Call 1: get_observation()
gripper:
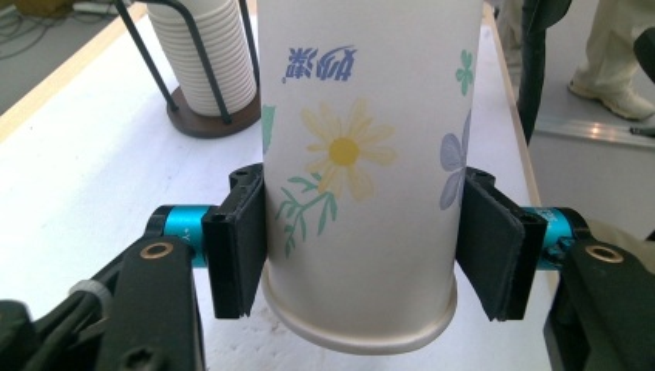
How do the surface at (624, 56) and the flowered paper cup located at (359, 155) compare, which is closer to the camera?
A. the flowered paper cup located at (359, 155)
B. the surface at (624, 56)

A. the flowered paper cup located at (359, 155)

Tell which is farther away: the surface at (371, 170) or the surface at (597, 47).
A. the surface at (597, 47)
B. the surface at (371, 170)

A. the surface at (597, 47)

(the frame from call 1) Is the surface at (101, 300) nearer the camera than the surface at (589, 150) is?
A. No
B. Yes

B. Yes

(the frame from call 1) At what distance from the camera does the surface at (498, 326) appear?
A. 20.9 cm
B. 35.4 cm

A. 20.9 cm

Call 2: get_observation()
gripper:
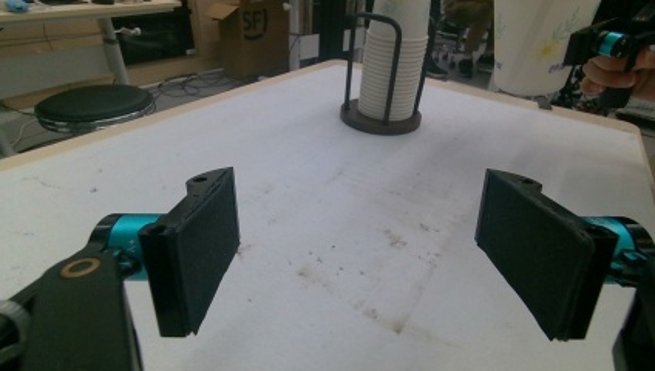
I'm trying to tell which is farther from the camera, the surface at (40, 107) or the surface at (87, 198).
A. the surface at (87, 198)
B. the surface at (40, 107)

B. the surface at (40, 107)

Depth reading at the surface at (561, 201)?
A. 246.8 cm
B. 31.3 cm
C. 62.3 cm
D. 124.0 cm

B. 31.3 cm

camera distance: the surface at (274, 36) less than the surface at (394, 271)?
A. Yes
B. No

B. No

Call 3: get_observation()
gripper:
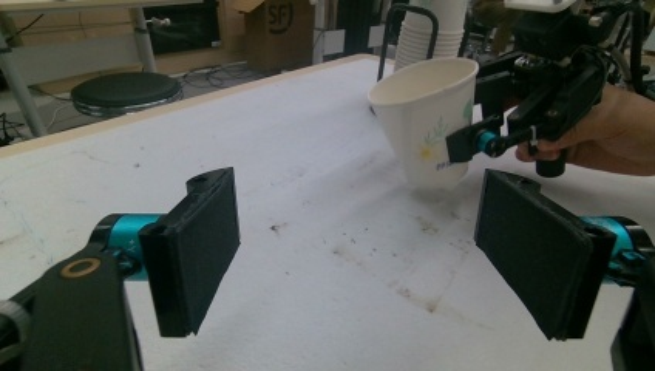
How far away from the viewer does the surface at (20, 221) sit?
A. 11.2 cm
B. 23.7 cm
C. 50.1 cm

B. 23.7 cm

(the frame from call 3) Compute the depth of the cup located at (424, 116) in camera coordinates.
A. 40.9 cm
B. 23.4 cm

B. 23.4 cm

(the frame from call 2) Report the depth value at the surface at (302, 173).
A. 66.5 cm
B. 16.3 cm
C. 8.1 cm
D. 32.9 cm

D. 32.9 cm

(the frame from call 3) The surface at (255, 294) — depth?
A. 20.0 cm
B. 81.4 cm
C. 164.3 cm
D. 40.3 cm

A. 20.0 cm

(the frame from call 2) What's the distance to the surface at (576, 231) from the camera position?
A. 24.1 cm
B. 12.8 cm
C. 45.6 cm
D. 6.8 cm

D. 6.8 cm

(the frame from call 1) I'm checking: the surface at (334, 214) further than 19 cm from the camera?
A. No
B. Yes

A. No

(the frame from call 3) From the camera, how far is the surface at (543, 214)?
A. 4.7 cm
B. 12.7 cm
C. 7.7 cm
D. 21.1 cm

C. 7.7 cm

